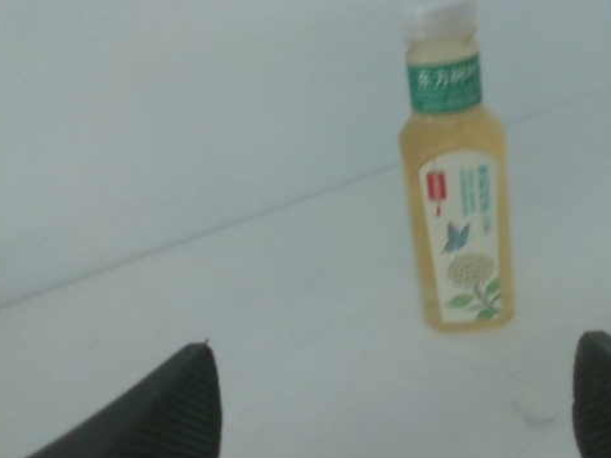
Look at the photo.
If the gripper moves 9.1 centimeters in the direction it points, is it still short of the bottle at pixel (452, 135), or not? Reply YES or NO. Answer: YES
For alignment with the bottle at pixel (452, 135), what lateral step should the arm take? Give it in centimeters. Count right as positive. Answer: +3.6
